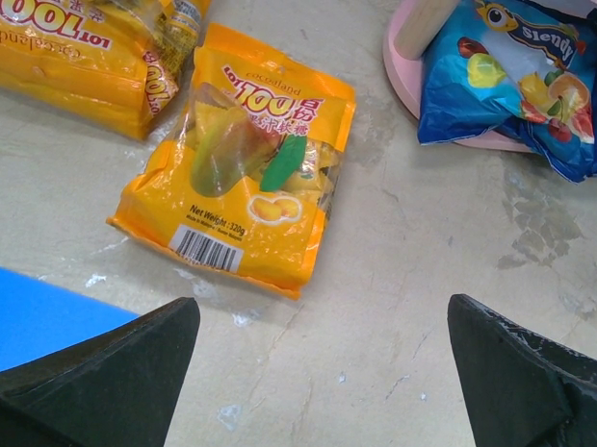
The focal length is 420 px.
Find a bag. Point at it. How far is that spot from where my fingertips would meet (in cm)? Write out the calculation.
Where the fingertips would meet: pixel (323, 304), depth ≈ 14.8 cm
Bag: pixel (223, 206), depth ≈ 26.4 cm
Forward = object depth - fingertip depth = 26.4 - 14.8 = 11.6 cm
Right of the fingertips ≈ -7.0 cm
Down from the fingertips ≈ -4.3 cm
Distance = √(forward² + right² + down²) = √(11.6² + (-7.0)² + (-4.3)²) = 14.2 cm
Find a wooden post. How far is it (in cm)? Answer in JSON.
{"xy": [414, 28], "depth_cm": 35.6}
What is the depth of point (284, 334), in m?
0.31
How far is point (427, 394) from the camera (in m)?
0.34
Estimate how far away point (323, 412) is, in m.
0.31
